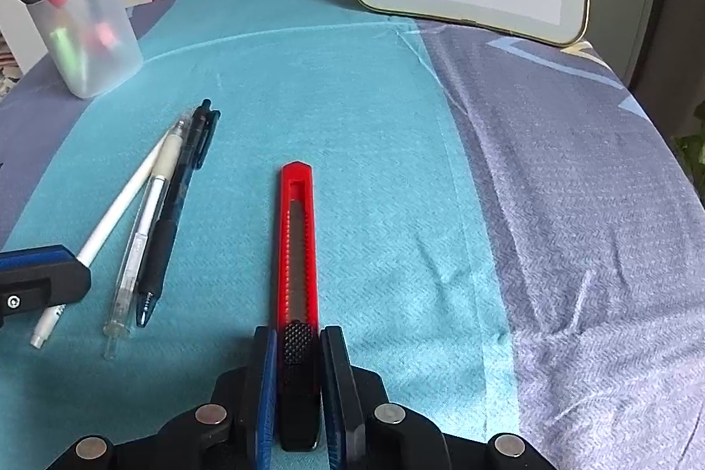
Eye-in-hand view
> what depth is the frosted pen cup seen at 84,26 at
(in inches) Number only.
9.0
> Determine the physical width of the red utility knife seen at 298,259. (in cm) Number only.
1.4
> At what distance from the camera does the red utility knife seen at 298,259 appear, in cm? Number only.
14.7
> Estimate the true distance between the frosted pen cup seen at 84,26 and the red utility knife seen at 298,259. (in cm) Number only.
23.8
